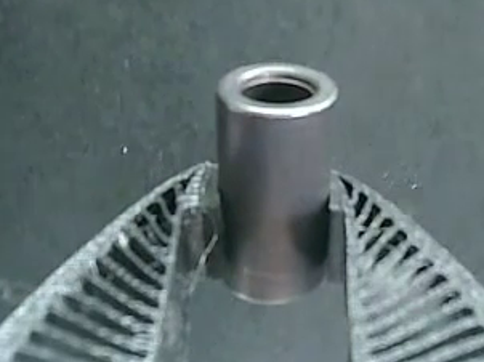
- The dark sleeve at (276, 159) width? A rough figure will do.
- 0.02 m
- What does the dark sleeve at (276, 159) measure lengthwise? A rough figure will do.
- 0.04 m
